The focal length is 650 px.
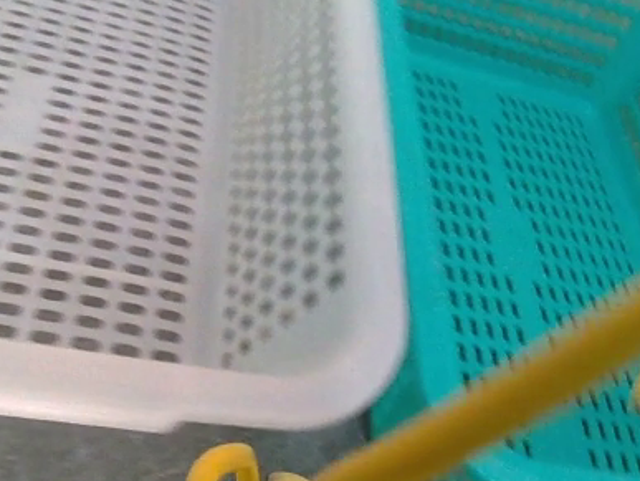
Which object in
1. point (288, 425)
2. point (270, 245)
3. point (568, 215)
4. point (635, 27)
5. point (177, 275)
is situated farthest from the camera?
point (635, 27)

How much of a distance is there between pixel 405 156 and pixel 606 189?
26.5 centimetres

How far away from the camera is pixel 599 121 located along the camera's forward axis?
47.5cm

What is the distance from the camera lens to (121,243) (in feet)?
0.907

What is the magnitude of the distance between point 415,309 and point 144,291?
13.1cm

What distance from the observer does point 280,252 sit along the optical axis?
9.43 inches

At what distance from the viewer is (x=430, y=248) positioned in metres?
0.203

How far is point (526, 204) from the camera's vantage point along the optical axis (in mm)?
402

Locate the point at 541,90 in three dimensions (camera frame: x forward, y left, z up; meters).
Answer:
(0.469, -0.151, 0.103)

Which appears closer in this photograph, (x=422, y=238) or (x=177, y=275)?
(x=422, y=238)

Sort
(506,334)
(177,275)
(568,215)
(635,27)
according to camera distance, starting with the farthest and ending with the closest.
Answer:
1. (635,27)
2. (568,215)
3. (506,334)
4. (177,275)

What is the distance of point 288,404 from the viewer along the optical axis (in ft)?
0.512

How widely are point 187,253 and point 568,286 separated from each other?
8.40 inches

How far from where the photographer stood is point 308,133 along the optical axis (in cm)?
25.1

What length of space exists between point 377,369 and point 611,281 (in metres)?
0.264

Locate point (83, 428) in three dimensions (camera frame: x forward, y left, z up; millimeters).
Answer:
(233, 89, -71)

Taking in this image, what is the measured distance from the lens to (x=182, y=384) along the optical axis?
0.488ft

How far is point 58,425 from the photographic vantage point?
231 millimetres

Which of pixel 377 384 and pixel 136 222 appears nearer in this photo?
pixel 377 384

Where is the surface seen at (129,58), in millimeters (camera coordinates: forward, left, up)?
(342, 101, 96)

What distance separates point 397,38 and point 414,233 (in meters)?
0.095

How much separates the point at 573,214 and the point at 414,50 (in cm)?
14.5

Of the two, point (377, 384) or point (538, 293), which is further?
point (538, 293)
